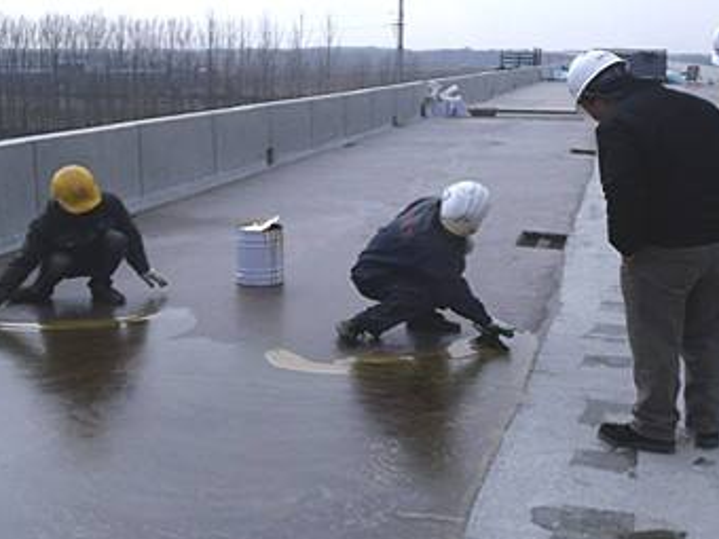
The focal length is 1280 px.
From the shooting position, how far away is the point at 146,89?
57.8 m

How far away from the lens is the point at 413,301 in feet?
25.1

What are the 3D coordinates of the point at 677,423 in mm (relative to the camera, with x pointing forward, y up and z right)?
(5771, -703, 1449)

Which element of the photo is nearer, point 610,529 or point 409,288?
point 610,529

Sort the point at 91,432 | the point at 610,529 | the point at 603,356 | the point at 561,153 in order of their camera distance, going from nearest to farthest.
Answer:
the point at 610,529, the point at 91,432, the point at 603,356, the point at 561,153

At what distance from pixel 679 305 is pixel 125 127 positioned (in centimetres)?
957

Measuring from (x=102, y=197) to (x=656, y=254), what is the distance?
4.67 meters

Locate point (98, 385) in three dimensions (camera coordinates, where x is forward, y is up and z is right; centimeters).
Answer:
(686, -62, -139)

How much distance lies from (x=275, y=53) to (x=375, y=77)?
243 inches

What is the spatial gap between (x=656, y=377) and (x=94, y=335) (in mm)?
3892

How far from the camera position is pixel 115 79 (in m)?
58.9

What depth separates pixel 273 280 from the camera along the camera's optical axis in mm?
9646

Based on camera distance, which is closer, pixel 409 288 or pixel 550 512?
pixel 550 512

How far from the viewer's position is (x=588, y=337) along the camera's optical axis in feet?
26.1

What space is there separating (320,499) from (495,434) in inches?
45.4

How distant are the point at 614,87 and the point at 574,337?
2743 millimetres

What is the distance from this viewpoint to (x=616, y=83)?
18.1 feet

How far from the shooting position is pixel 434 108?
33826 mm

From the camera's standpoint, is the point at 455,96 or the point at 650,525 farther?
the point at 455,96

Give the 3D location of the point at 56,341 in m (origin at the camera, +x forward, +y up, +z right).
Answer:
(7.87, -0.44, -1.85)

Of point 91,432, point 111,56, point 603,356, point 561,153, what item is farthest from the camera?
point 111,56

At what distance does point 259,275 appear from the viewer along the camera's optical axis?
9595 millimetres

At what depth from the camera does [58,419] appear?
6252 millimetres
